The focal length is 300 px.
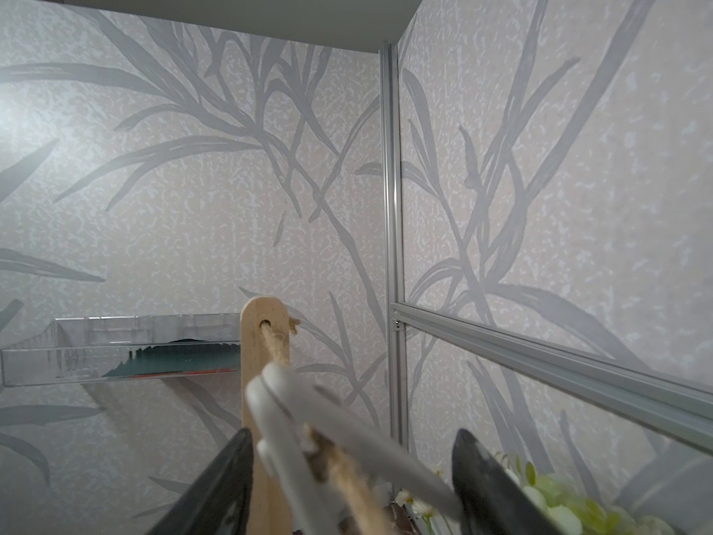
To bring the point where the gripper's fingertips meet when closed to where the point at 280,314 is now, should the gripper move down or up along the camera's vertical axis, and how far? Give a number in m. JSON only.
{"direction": "up", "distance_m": 0.026}

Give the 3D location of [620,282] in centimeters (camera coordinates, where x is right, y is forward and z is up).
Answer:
(23.5, 27.2, -1.2)

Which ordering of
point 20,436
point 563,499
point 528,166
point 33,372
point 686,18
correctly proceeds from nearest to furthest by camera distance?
point 563,499, point 686,18, point 528,166, point 33,372, point 20,436

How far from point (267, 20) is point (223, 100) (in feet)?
0.549

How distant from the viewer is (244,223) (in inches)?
24.11

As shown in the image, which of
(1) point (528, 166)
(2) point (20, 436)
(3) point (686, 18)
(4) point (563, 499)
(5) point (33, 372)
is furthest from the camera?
(2) point (20, 436)

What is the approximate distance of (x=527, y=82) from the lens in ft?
1.170

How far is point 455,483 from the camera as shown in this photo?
9.4cm

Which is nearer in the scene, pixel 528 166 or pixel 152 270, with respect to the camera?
pixel 528 166

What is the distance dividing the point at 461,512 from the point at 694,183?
0.942 feet

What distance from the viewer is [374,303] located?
691 mm

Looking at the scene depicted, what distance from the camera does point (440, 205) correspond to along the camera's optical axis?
1.767 ft

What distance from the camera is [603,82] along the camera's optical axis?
280mm

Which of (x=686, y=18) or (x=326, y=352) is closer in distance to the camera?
(x=686, y=18)

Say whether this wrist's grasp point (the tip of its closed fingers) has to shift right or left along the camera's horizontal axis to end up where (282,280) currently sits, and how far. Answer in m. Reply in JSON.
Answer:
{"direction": "left", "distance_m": 0.156}

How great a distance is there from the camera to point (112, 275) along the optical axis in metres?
0.550

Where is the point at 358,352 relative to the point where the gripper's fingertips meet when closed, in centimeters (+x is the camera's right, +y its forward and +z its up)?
(0.4, 58.6, -12.9)

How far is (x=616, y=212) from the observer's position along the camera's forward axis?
10.78 inches

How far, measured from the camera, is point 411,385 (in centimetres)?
65.7

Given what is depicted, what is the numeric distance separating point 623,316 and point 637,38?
21.8cm

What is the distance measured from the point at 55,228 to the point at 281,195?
401mm

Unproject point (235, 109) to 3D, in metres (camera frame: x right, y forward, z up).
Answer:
(-0.246, 0.605, 0.299)

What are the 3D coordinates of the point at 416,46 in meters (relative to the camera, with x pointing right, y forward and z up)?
(0.117, 0.590, 0.402)

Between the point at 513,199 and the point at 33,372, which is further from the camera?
the point at 33,372

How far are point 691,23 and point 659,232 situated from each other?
140mm

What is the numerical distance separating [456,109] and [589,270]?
30.7 cm

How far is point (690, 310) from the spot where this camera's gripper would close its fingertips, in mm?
285
